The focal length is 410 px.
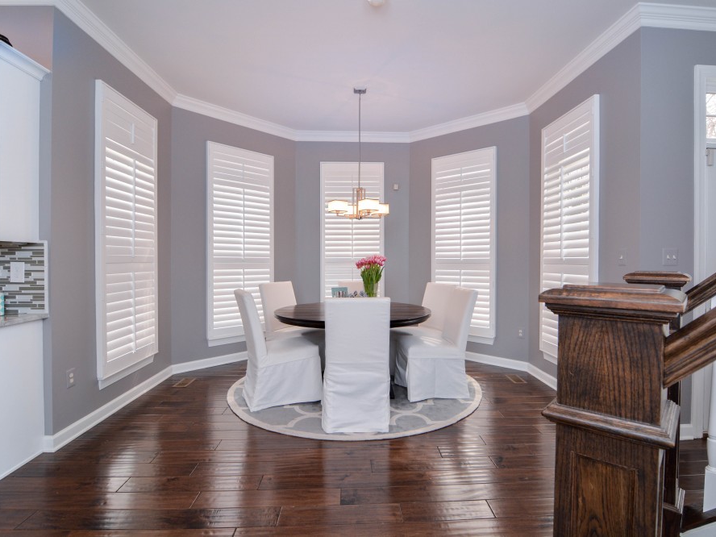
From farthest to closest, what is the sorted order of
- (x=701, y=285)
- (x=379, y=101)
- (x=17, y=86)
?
(x=379, y=101) → (x=17, y=86) → (x=701, y=285)

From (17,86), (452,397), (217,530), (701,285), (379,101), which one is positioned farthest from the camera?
(379,101)

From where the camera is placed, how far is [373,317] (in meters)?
2.70

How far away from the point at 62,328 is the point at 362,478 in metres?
2.14

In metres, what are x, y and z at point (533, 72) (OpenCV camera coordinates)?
(1.56, -1.74, 3.57)

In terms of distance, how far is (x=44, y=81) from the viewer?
2614 millimetres

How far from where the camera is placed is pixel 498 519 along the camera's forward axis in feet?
6.13

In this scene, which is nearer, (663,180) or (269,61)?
(663,180)

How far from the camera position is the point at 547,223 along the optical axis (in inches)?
152

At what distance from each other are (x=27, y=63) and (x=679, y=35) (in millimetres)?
4130

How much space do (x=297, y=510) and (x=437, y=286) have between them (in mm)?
2649

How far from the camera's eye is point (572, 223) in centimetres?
347

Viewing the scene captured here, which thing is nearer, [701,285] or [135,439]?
[701,285]

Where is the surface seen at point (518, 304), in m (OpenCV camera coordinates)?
(1.74, 0.39, 4.37)

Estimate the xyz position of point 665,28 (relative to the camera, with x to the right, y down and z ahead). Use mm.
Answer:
(2073, -1615, 2682)

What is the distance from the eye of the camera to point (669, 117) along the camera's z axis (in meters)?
2.69

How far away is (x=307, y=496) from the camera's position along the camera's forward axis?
6.79ft

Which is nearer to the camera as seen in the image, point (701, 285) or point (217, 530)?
point (701, 285)

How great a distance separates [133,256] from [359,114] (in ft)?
8.90

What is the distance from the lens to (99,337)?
10.1 feet

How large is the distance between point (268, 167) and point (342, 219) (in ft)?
3.59

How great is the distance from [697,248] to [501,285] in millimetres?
1986

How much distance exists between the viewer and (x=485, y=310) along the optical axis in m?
4.58
